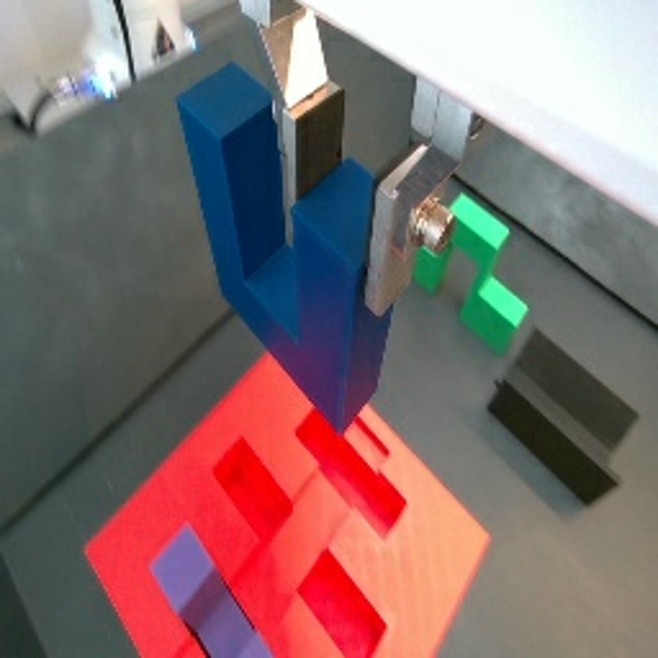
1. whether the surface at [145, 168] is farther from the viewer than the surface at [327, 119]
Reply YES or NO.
YES.
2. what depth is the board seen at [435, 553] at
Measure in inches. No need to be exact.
Around 13 inches.
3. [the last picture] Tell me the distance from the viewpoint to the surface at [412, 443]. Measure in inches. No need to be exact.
Around 17 inches.
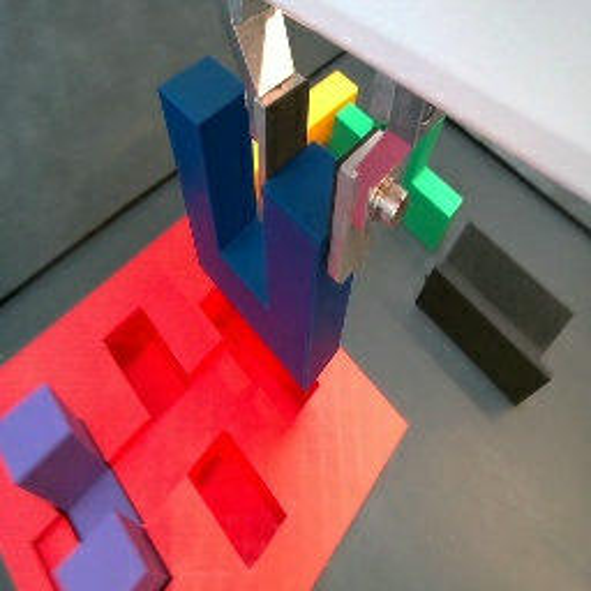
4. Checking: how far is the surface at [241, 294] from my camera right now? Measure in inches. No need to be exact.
Around 9 inches.
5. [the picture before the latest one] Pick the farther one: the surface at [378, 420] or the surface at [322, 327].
The surface at [378, 420].
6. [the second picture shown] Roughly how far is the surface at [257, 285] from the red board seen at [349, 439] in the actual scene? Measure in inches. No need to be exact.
Around 5 inches.
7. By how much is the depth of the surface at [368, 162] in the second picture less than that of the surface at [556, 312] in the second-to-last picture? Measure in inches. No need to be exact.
16 inches.
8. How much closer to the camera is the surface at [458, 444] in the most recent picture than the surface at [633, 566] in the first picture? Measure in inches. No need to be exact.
2 inches.
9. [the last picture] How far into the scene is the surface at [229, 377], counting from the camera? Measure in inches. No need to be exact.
Around 11 inches.
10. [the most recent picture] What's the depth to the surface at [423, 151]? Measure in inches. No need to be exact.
Around 14 inches.
